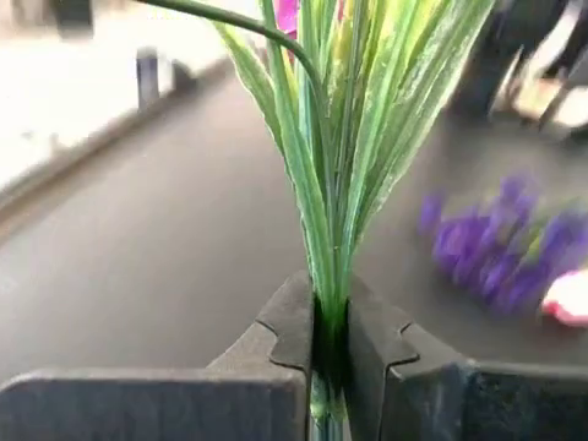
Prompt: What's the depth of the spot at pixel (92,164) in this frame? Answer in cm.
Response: about 40.4 cm

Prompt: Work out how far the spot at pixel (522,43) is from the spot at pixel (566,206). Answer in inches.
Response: about 8.0 in

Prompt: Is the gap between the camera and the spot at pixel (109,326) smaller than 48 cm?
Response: yes

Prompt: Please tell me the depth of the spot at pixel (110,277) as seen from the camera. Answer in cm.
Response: about 30.2 cm

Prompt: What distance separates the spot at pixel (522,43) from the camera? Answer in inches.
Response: about 19.0 in

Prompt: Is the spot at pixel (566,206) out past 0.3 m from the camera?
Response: yes

